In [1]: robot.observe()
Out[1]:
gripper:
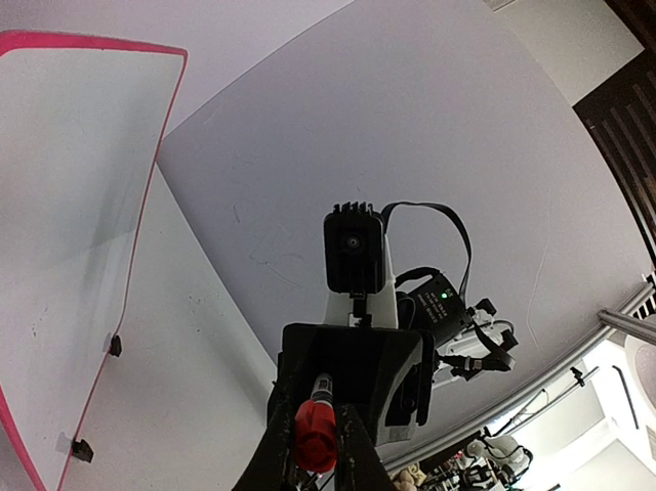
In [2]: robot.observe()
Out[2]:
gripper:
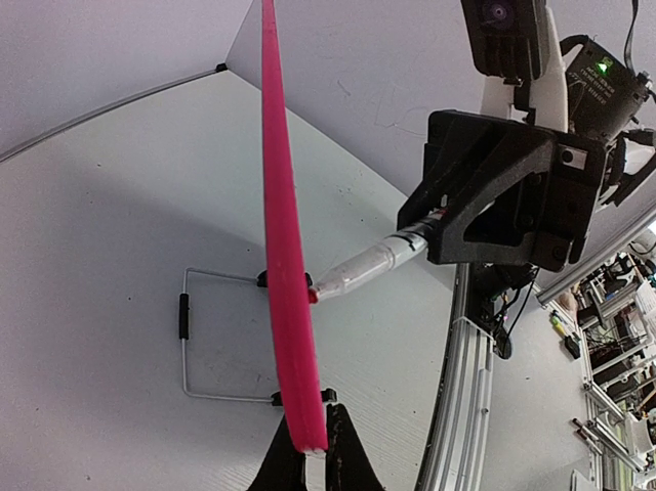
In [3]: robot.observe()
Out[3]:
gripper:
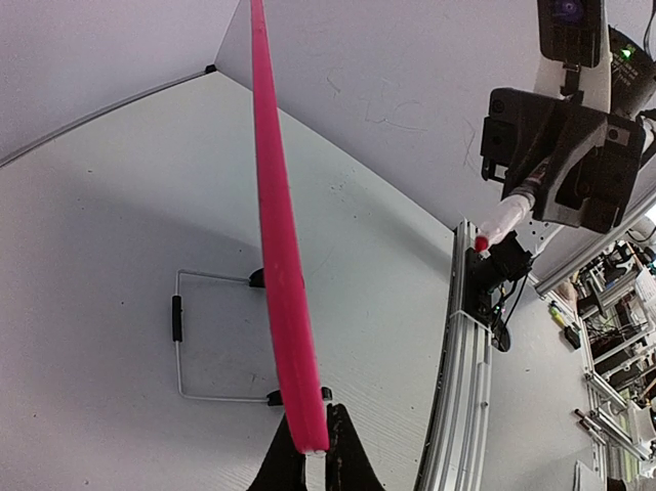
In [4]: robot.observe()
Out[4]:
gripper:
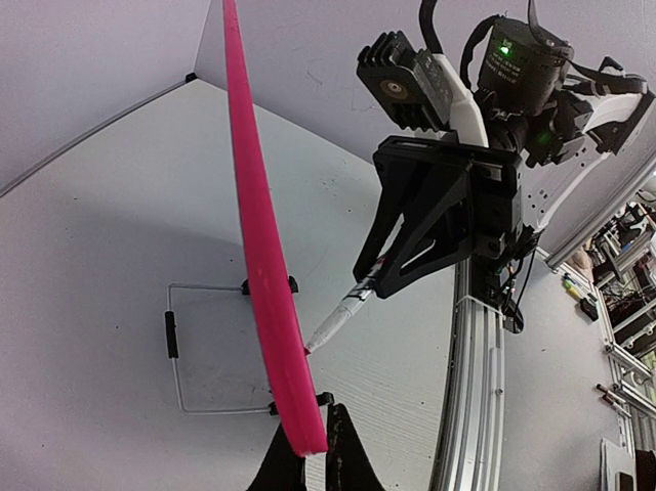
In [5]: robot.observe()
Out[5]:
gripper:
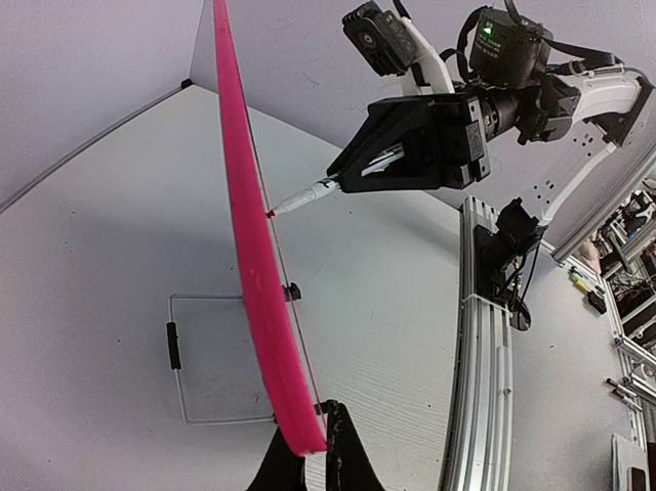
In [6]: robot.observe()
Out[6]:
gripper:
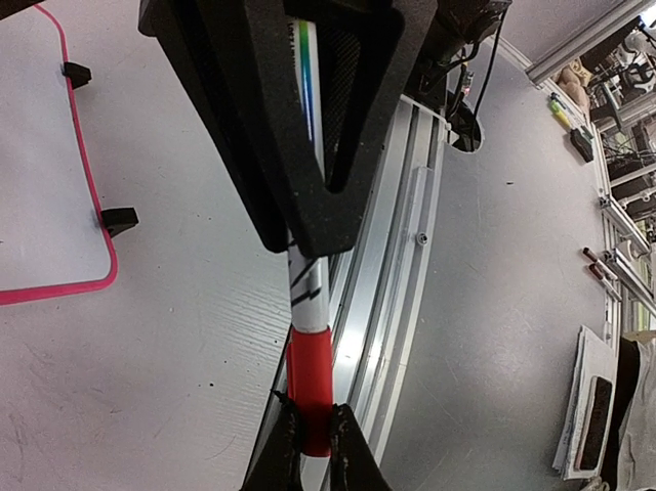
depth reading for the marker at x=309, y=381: 3.3 inches
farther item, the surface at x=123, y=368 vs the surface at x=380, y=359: the surface at x=380, y=359
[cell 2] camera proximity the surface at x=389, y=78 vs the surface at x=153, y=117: the surface at x=153, y=117
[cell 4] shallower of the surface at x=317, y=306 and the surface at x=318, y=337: the surface at x=318, y=337
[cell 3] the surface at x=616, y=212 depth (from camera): 5.8 inches
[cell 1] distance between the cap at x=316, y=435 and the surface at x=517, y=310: 30.8 inches
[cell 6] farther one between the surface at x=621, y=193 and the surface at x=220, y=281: the surface at x=621, y=193
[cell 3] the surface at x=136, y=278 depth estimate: 14.6 inches
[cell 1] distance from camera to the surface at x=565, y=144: 26.5 inches
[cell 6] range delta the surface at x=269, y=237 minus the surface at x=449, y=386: -8.6 inches
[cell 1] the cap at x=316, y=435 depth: 2.9 inches
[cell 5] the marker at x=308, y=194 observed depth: 8.7 inches
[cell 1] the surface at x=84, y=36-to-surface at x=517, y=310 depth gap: 23.6 inches
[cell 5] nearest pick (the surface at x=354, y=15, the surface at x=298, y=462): the surface at x=298, y=462
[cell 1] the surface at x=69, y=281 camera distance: 7.3 inches
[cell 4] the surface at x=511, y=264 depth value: 26.9 inches
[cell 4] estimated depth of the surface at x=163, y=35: 23.5 inches
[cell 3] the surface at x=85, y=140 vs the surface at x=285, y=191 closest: the surface at x=285, y=191
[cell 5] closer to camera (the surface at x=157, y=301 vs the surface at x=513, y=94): the surface at x=513, y=94
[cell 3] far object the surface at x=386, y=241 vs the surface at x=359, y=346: the surface at x=386, y=241
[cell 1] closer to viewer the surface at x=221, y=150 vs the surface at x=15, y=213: the surface at x=15, y=213
